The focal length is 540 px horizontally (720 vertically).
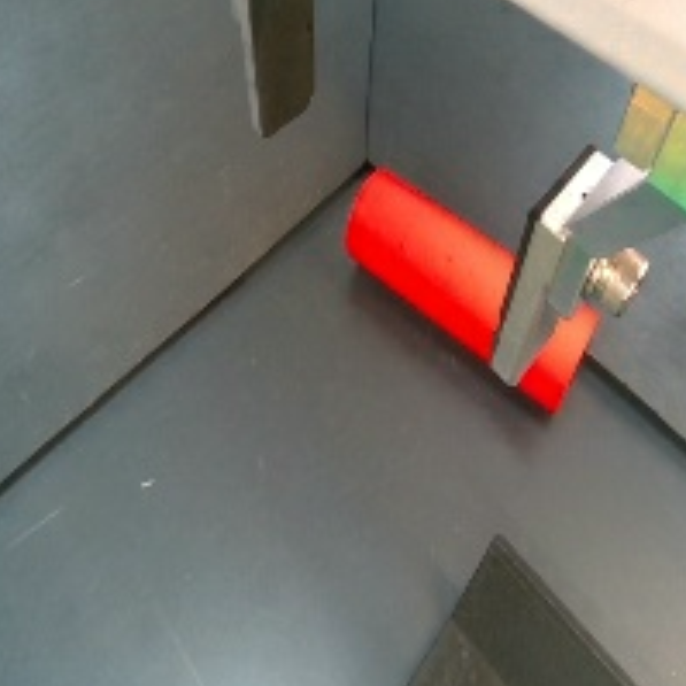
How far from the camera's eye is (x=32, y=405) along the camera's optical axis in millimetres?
305

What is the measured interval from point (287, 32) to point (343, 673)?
21.5 cm

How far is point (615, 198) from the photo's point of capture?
0.10 metres

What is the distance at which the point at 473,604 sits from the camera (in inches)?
10.15

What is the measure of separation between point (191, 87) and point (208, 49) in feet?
0.07

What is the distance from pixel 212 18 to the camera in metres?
0.34

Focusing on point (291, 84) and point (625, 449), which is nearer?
point (291, 84)

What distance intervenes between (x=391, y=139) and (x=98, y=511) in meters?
0.27

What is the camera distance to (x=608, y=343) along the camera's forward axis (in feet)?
1.05

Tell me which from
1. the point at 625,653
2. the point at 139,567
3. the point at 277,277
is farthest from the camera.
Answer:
the point at 277,277

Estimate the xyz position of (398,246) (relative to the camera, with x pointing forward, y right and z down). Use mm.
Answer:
(328, 34, -44)

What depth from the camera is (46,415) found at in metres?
0.31

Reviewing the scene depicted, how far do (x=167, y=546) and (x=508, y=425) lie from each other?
19.8 centimetres

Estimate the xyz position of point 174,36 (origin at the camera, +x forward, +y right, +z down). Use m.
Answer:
(0.328, -0.104, -0.142)

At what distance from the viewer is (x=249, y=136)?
1.171ft

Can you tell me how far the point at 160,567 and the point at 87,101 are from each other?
20.0 cm

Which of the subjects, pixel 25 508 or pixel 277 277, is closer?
pixel 25 508

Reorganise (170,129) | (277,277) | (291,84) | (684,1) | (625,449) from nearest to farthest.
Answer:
(684,1)
(291,84)
(625,449)
(170,129)
(277,277)

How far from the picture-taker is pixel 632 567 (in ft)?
0.92

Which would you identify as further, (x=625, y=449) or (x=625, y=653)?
(x=625, y=449)

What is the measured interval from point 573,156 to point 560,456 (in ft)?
0.45

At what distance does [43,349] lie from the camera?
0.30m

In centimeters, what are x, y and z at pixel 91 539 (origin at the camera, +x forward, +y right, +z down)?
(29.3, -13.5, 7.9)
